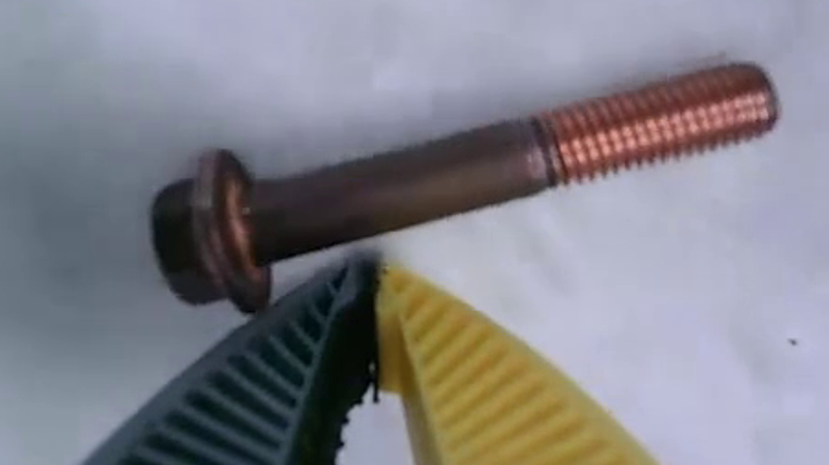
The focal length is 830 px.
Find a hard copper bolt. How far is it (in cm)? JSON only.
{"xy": [451, 177], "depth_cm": 10.6}
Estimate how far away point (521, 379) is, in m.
0.102
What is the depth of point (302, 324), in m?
0.110
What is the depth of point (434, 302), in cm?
11.4
